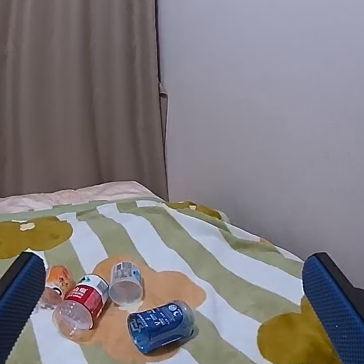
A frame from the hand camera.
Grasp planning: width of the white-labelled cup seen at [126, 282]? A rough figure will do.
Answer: around 6cm
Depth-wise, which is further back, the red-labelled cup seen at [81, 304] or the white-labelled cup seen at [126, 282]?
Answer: the white-labelled cup
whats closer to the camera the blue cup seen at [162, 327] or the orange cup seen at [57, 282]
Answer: the blue cup
